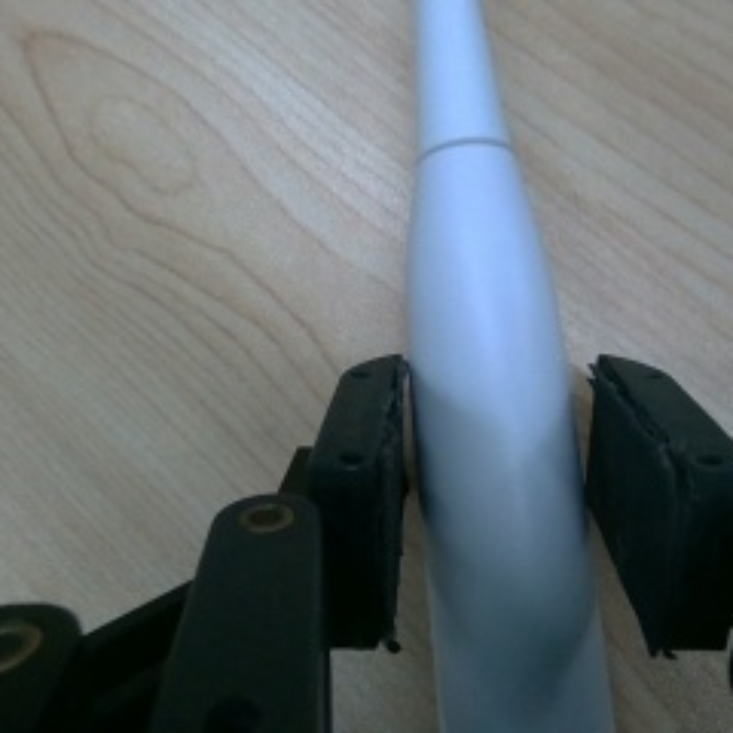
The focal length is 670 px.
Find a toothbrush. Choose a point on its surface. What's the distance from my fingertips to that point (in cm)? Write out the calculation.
Where the fingertips would meet: pixel (494, 404), depth: about 11.2 cm
Toothbrush: pixel (520, 676), depth: about 8.1 cm
Ahead = object depth - fingertip depth = 8.1 - 11.2 = -3.1 cm
Right of the fingertips: about 0.1 cm
Down from the fingertips: about 3.2 cm
Total distance = sqrt(ahead^2 + right^2 + down^2) = sqrt((-3.1)^2 + 0.1^2 + 3.2^2) = 4.5 cm
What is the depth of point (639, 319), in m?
0.115
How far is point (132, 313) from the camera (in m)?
0.119
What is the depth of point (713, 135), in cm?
11.9
